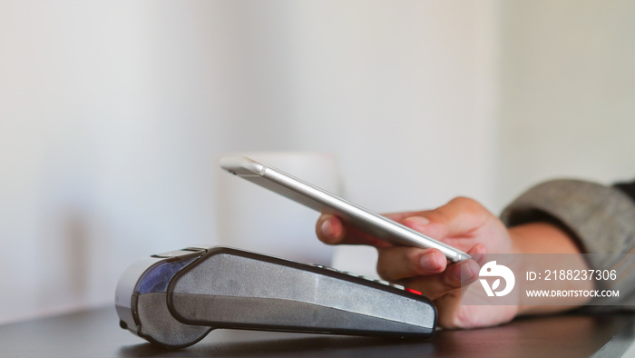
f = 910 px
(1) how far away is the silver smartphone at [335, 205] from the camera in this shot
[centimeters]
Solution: The depth is 48.0cm.
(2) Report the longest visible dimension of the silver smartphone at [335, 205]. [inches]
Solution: It comes to about 5.6in.
